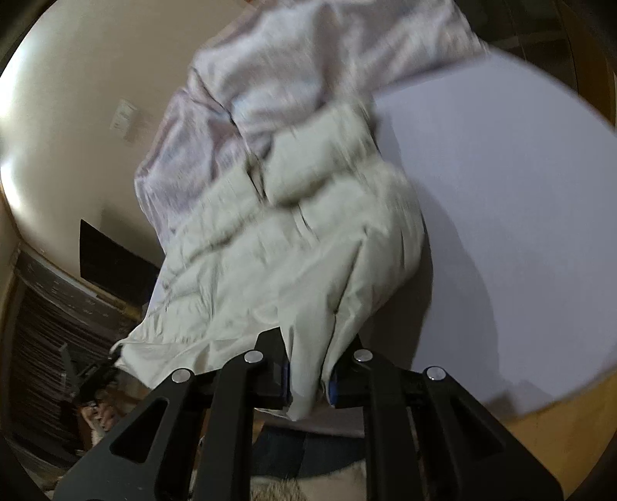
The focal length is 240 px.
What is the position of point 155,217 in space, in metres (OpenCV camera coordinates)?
(-0.579, -0.124, 0.764)

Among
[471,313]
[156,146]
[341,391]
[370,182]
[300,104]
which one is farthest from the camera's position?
[156,146]

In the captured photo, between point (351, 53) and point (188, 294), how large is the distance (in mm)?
524

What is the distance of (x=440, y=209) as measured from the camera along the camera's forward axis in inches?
7.55

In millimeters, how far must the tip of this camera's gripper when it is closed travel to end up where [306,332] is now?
46

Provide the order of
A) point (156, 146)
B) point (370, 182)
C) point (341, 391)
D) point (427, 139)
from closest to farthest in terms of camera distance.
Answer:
point (341, 391)
point (370, 182)
point (427, 139)
point (156, 146)

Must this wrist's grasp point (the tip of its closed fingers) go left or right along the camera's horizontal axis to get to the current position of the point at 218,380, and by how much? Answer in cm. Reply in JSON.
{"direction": "left", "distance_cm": 3.0}

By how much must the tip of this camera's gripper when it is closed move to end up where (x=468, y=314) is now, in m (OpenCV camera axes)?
(0.111, 0.009, 0.006)

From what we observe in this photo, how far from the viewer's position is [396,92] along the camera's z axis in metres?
0.344

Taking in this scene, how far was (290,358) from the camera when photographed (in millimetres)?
81

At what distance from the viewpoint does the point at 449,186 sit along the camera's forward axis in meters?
0.195

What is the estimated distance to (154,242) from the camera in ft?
4.037

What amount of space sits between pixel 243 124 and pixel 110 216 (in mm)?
1160

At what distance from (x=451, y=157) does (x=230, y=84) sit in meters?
0.498

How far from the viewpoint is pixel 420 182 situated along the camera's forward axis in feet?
0.729

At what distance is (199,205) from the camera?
1.527ft

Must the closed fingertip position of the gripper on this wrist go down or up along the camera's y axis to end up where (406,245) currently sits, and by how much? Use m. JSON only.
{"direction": "up", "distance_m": 0.040}

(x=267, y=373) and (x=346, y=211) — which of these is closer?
(x=267, y=373)

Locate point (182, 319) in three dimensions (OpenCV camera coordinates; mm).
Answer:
(-202, 111, 332)

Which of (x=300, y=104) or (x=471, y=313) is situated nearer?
(x=471, y=313)

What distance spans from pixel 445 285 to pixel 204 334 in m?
0.281

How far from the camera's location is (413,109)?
28.9cm

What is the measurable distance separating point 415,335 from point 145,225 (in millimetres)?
1377

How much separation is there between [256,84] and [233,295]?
0.454 meters

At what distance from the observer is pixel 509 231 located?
13.7 cm

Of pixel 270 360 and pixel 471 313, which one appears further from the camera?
pixel 471 313

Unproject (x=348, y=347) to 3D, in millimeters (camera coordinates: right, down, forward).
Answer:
(16, 37, 86)
